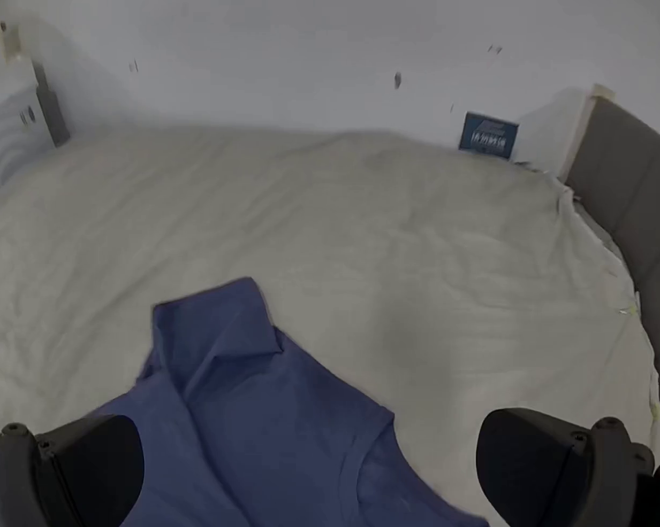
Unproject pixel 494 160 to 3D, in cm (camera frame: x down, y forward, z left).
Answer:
(-30.3, 78.4, -48.8)

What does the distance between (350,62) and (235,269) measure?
709 millimetres

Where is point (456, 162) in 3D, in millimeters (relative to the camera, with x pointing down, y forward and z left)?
(-268, 743, -339)

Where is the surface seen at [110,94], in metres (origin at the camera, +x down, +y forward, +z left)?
(-0.728, 0.938, 0.927)

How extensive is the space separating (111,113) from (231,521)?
148.7 cm

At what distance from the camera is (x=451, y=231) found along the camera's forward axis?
52.7 cm

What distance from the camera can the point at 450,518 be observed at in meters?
0.22

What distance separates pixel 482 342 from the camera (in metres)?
0.37

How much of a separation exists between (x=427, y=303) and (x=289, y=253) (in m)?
0.22

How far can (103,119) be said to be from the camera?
103.0 centimetres

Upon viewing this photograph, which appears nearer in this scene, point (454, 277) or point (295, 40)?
point (454, 277)

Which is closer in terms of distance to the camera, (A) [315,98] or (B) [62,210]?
(B) [62,210]

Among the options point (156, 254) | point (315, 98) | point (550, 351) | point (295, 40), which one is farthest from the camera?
point (315, 98)

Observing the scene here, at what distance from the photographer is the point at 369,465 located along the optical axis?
0.879 feet

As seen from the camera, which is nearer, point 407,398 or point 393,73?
point 407,398

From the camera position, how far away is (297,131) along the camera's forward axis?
907 millimetres

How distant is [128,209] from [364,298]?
0.54 m

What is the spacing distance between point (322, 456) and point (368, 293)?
0.23 metres

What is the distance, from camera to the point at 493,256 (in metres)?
0.48

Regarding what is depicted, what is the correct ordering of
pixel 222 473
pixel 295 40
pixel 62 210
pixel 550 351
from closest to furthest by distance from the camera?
1. pixel 222 473
2. pixel 550 351
3. pixel 62 210
4. pixel 295 40

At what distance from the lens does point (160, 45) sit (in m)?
0.79

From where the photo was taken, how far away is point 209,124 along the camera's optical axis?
3.240 ft

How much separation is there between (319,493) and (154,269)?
40.9 centimetres
